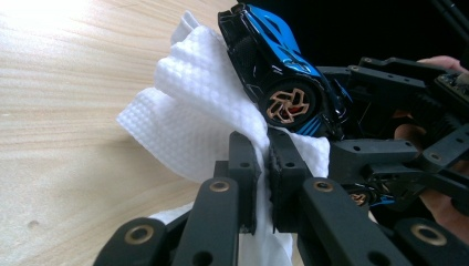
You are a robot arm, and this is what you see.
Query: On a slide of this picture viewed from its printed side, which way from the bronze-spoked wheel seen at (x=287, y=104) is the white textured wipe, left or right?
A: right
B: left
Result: B
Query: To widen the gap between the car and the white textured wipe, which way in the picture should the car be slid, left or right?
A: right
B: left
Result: A
